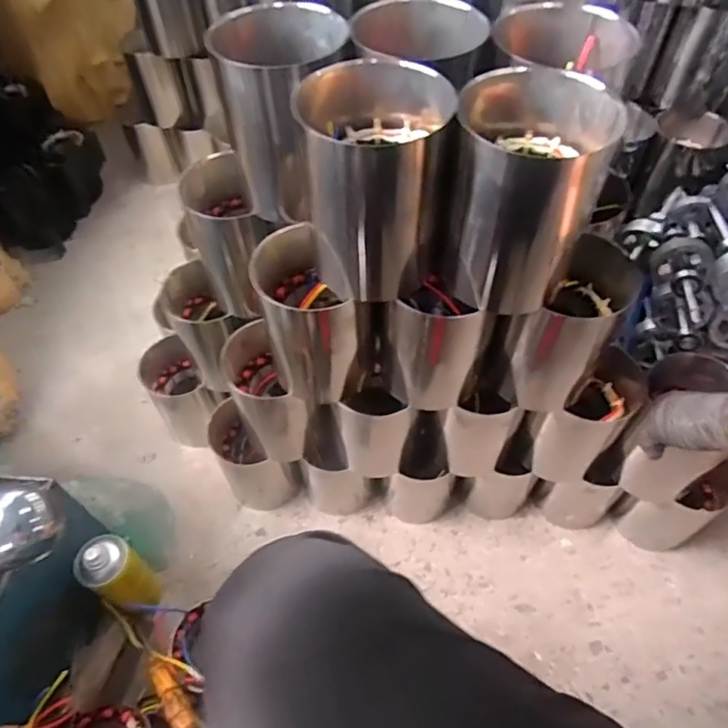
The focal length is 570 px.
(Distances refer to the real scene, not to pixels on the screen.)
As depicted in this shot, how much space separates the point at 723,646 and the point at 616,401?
40.2 cm

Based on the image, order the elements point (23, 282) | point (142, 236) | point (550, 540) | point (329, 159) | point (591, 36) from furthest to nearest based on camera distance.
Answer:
point (142, 236), point (23, 282), point (550, 540), point (591, 36), point (329, 159)

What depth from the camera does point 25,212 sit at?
1168 mm

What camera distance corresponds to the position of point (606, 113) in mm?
439

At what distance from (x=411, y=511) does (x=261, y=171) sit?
0.559m

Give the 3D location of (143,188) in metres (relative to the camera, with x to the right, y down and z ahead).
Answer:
(-0.527, -0.419, 1.369)

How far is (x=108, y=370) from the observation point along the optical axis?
45.72 inches

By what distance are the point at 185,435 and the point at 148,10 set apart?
797 millimetres

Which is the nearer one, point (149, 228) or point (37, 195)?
point (37, 195)

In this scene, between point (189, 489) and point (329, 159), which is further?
point (189, 489)

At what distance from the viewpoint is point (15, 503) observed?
0.676 ft

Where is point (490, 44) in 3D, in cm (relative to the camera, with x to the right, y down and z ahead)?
(10.8, -27.3, 48.8)

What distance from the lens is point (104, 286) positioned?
1242 millimetres

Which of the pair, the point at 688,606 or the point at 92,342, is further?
the point at 92,342

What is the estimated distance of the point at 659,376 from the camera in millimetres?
726

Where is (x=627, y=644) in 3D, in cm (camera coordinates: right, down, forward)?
(36.5, 38.9, 79.3)

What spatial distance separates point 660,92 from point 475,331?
2.375 feet

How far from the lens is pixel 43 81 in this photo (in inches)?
55.65

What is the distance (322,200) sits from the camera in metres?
0.468

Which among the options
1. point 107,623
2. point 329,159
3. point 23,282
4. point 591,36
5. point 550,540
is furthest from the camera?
point 23,282

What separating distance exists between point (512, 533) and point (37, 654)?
2.117ft

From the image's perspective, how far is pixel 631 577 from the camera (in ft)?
2.701

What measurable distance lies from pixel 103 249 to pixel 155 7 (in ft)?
1.637
